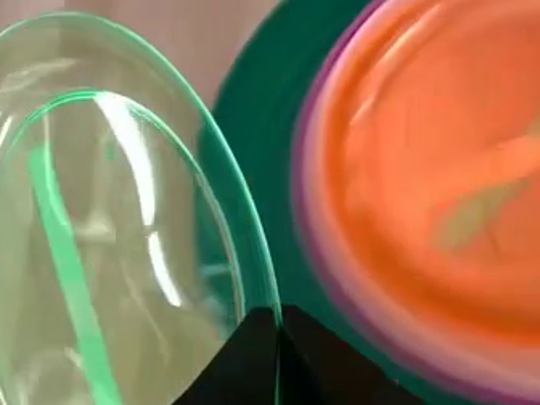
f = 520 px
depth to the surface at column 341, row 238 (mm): 219
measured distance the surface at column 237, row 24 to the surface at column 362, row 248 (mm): 159
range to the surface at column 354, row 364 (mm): 77
